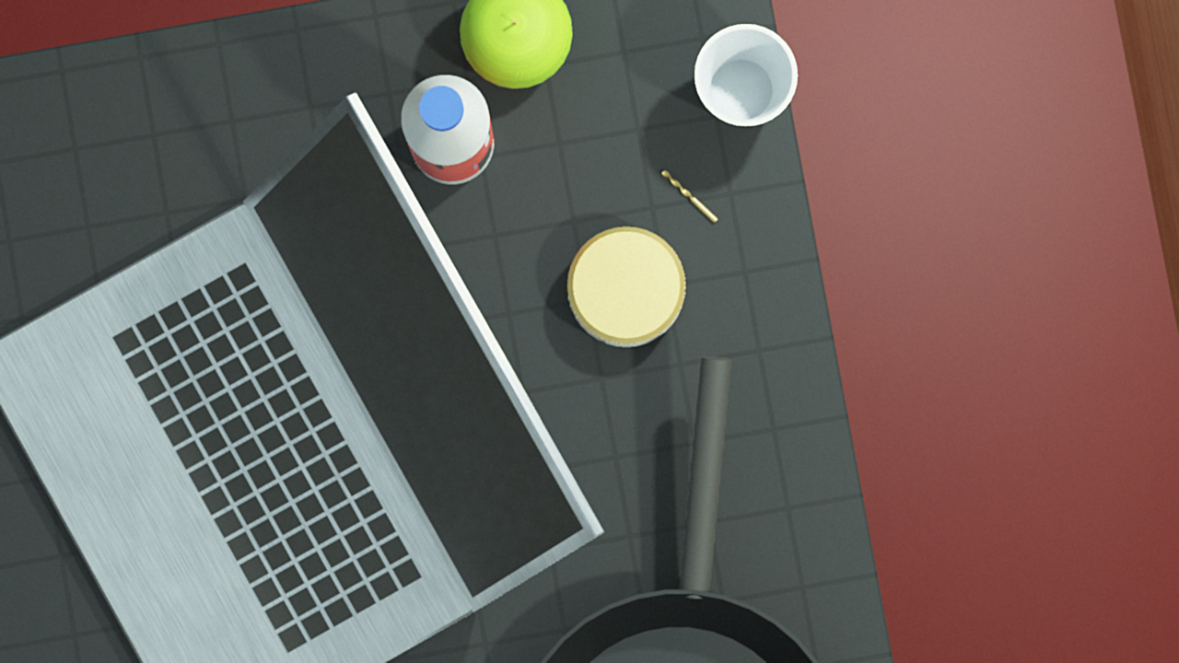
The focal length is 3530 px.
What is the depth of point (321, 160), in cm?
245.7
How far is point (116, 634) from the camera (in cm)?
256.0
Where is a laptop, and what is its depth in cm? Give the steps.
Pixel: (292, 426)
Edges: (171, 242), (403, 651)
Size in the image = √((403 - 171)² + (651 - 242)²) = 470 px
Physical size ≈ 34.3 cm
Distance = focal length × physical size / size in the image = 3530 × 34.3 / 470 = 257.6 cm
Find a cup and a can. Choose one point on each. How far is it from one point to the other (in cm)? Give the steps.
Cup: at (746, 75), depth ≈ 258.9 cm
Can: at (625, 286), depth ≈ 254.5 cm
Offset across the image ≈ 18.0 cm
Depth offset = 258.9 - 254.5 = 4.4 cm
Total distance = √(offset across the image² + depth offset²) = √(18.0² + 4.4²) = 18.5 cm
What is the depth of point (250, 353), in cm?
256.4
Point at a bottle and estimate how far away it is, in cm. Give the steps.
Pixel: (448, 129)
Edges: (408, 143), (488, 116)
Size in the image = √((488 - 408)² + (143 - 116)²) = 84 px
Physical size ≈ 5.9 cm
Distance = focal length × physical size / size in the image = 3530 × 5.9 / 84 = 247.9 cm
